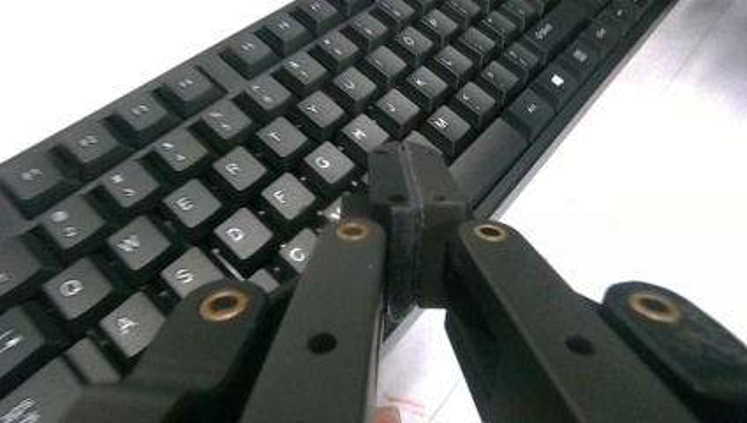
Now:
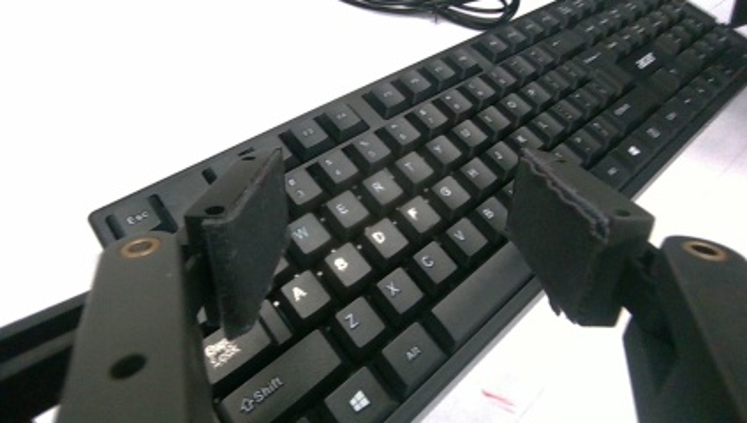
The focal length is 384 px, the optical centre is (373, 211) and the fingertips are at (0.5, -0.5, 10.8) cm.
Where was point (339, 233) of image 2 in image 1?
[181, 237]
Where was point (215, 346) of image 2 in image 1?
[12, 413]
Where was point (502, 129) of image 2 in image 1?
[397, 73]
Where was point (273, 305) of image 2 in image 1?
[96, 343]
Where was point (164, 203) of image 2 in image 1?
out of view
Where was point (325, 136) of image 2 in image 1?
[163, 113]
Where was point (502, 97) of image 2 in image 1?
[398, 33]
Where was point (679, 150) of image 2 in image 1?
[610, 74]
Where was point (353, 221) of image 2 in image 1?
[200, 217]
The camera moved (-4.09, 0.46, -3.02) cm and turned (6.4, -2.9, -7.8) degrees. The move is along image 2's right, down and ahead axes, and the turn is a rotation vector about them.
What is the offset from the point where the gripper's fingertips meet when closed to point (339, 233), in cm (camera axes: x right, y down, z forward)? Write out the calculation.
In image 1: (181, 237)
Lens distortion: small
Corrected for the turn = (181, 237) rotated by (-6.4, 2.9, 7.8) degrees = (198, 255)
Shift in x = 198 - 339 = -141 px
Pixels from centre = 198 - 373 = -175 px
Depth = (focal length × move right - pixels from centre × move ahead) / shift = (384 × (-4.09) - (-175) × (-3.02)) / (-141) = (-1570.56 - 528.5) / (-141) = -2099.06 / (-141) = 14.9 cm
Right of the camera = (x - centre x) × depth / focal length = (339 - 373) × 14.9 / 384 = -1.3 cm
Down from the camera = (y - centre y) × depth / focal length = (233 - 211) × 14.9 / 384 = 0.9 cm
From the fingertips = (right, down, depth) - fingertips = (-1.3, 0.9, 14.9) - (0.5, -0.5, 10.8) = (-1.8, 1.4, 4.1) cm
Would the fingertips close on that exact spot? no
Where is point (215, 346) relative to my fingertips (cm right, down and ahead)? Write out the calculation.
In image 1: (12, 413)
Lens distortion: small
Corrected for the turn = (12, 413) rotated by (-6.4, 2.9, 7.8) degrees = (1, 408)
Shift in x = 1 - 215 = -214 px
Pixels from centre = 1 - 373 = -372 px
Depth = (focal length × move right - pixels from centre × move ahead) / shift = (384 × (-4.09) - (-372) × (-3.02)) / (-214) = (-1570.56 - 1123.44) / (-214) = -2694 / (-214) = 12.6 cm
Right of the camera = (x - centre x) × depth / focal length = (215 - 373) × 12.6 / 384 = -5.2 cm
Down from the camera = (y - centre y) × depth / focal length = (346 - 211) × 12.6 / 384 = 4.4 cm
From the fingertips = (right, down, depth) - fingertips = (-5.2, 4.4, 12.6) - (0.5, -0.5, 10.8) = (-5.7, 4.9, 1.8) cm
Would the fingertips close on that exact spot? no
